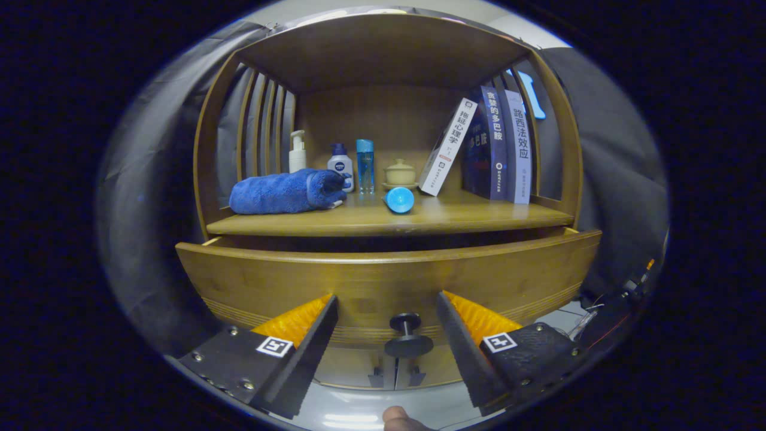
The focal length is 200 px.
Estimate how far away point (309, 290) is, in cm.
14.5
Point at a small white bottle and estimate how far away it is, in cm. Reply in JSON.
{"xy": [339, 163], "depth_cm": 43.4}
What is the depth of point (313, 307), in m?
0.119
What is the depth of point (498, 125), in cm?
27.8
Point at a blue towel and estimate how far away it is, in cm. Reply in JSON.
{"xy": [304, 190], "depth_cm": 23.4}
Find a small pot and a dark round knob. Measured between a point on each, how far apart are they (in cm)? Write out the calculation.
Small pot: at (400, 172), depth ≈ 41.2 cm
Dark round knob: at (408, 346), depth ≈ 11.4 cm
Offset across the image ≈ 22.7 cm
Depth offset = 41.2 - 11.4 = 29.8 cm
Distance = √(offset across the image² + depth offset²) = √(22.7² + 29.8²) = 37.5 cm
